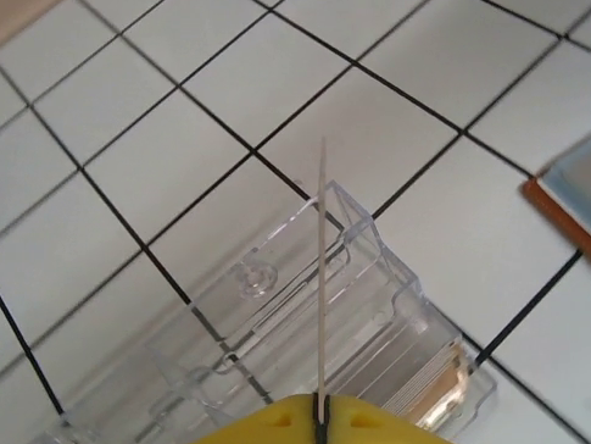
Prompt: Between point (195, 28) and point (416, 40), which is at greater depth?
Response: point (195, 28)

Prompt: how far is it point (333, 18) to point (195, 28)
Measure in millimeters.
Response: approximately 120 mm

Prompt: Depth estimate for point (333, 18), please. Measure in millimeters.
Response: approximately 382 mm

Prompt: How far is point (511, 129) from where the picture was taken? Measure in millimeters.
Response: approximately 298 mm

Prompt: Work out how far point (90, 122) is from the camera's viewpoint. Measure in millimeters.
Response: approximately 398 mm

Prompt: Order point (378, 416) and point (513, 393) by distance to the camera: which is closest?
Response: point (378, 416)

